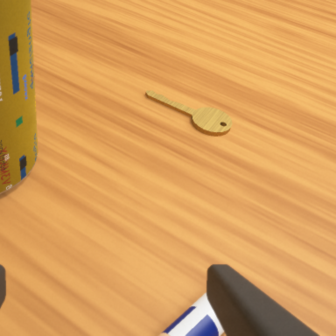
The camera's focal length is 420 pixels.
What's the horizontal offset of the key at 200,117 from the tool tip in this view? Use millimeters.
56 mm right.
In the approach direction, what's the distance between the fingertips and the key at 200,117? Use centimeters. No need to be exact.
About 14 cm.
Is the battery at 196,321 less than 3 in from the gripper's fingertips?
Yes.
